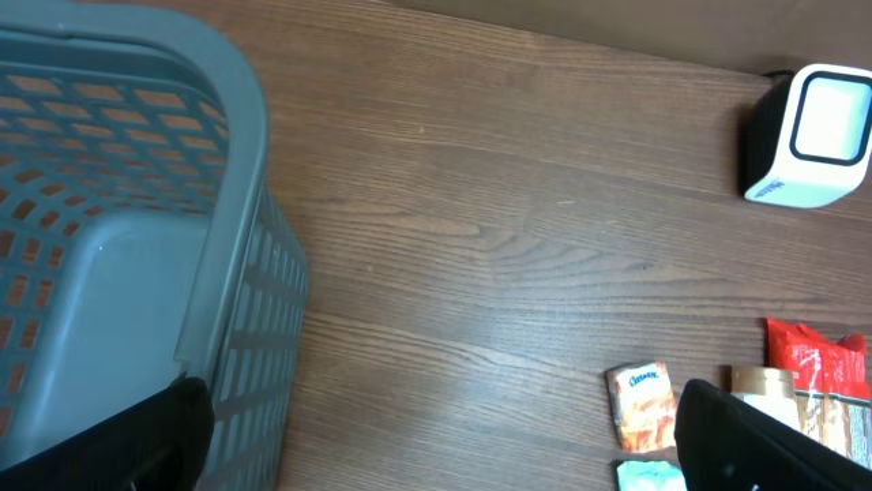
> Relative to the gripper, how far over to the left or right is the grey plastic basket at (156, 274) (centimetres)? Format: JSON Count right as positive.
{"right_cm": -27.4}
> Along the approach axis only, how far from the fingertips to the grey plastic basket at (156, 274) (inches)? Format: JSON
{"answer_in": 11.8}
